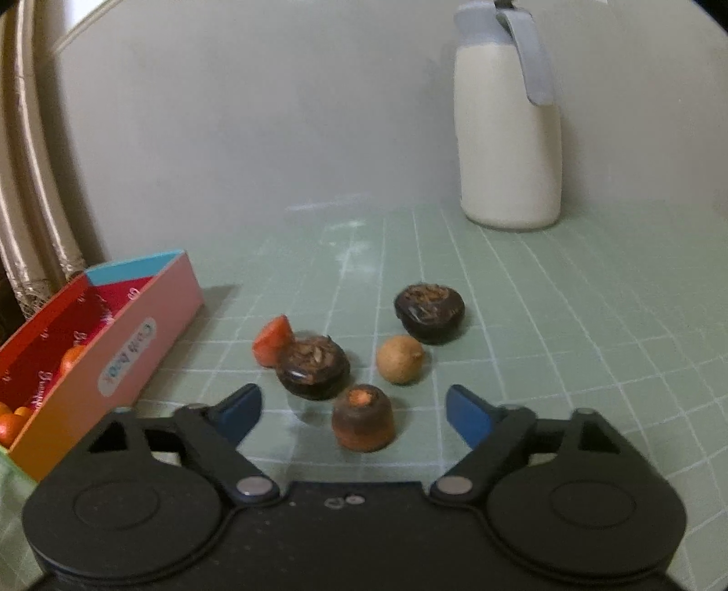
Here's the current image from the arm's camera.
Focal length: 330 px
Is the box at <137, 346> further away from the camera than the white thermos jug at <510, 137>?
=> no
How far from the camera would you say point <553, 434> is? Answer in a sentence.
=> Point <553, 434> lies at roughly 7.6 cm from the camera.
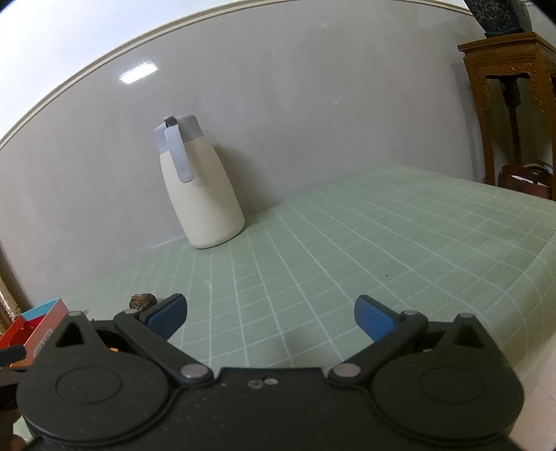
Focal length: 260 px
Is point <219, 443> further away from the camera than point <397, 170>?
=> no
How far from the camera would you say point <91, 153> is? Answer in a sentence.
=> Point <91, 153> lies at roughly 52.8 cm from the camera.
